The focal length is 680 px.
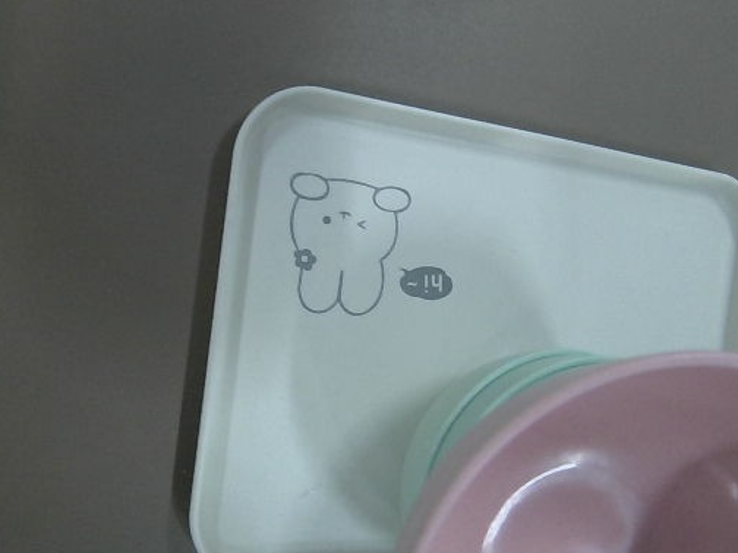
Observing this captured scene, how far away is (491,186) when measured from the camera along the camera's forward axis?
1.133 ft

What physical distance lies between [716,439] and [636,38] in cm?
22.9

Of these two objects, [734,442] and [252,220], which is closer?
[734,442]

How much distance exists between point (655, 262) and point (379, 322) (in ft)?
0.56

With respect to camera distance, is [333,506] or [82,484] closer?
[82,484]

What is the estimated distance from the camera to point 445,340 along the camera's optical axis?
1.114ft

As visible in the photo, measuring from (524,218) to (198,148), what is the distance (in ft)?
0.55

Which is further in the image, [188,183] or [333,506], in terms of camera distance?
[333,506]

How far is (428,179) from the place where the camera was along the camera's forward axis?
0.33m

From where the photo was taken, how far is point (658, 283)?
1.279 ft

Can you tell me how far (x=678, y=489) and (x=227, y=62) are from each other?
0.816 feet

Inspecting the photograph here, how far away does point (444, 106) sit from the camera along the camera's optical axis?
1.094ft

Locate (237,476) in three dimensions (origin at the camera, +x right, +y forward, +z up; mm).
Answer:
(-58, 300, -89)

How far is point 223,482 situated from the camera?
11.68 inches

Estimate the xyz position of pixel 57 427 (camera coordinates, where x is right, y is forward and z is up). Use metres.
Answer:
(-0.127, 0.272, -0.062)

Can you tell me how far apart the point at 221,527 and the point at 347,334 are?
10.3 cm

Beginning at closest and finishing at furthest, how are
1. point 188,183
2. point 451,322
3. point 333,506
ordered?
point 188,183 < point 333,506 < point 451,322

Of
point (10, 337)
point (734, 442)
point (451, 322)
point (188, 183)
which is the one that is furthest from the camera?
point (451, 322)

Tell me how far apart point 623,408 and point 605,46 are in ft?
0.70

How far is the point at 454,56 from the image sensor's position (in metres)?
0.33

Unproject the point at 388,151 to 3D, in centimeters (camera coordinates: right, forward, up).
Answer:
(0.9, 32.3, 5.9)

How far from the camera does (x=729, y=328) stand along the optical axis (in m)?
0.41

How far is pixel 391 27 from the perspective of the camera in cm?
32.1
